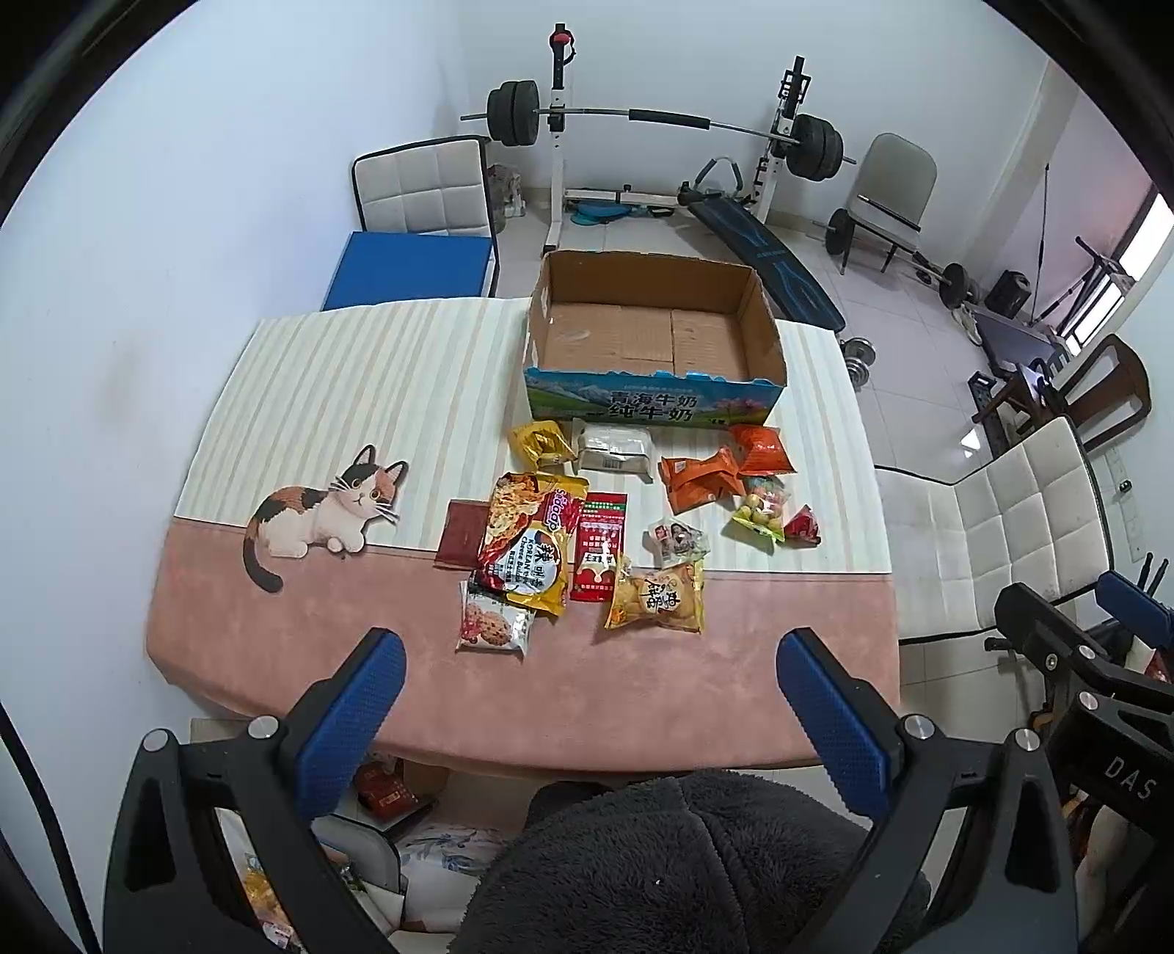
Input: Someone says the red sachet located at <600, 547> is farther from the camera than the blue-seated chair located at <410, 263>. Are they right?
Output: no
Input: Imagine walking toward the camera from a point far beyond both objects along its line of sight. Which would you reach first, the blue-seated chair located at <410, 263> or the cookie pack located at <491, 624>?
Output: the blue-seated chair
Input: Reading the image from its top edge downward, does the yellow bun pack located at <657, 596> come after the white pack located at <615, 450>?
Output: yes
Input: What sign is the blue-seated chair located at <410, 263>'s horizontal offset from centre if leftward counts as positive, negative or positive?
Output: positive
